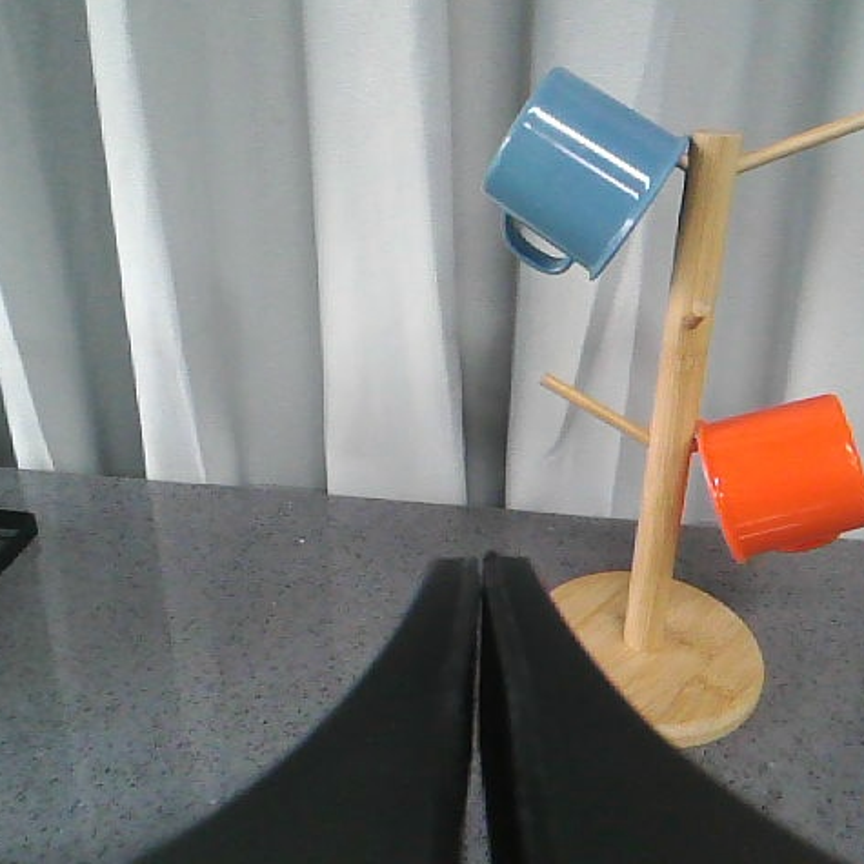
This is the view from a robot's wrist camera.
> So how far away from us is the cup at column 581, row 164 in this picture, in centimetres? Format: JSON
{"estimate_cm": 37.4}
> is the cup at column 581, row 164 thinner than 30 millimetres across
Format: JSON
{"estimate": false}
